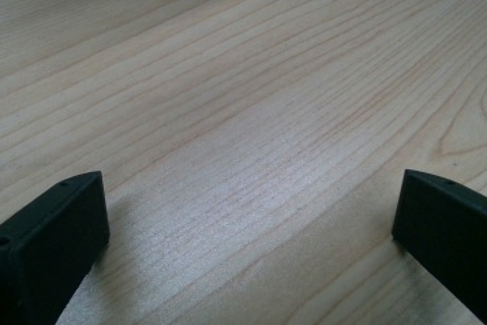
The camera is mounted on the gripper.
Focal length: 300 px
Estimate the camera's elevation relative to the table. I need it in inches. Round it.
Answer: ~5 inches
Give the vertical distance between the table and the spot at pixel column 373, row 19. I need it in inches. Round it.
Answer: ~0 inches
